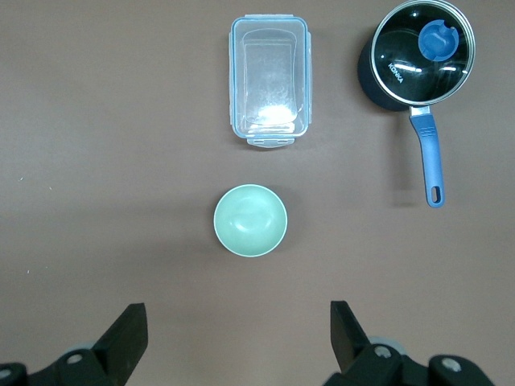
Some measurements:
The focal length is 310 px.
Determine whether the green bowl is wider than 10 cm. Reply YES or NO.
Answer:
YES
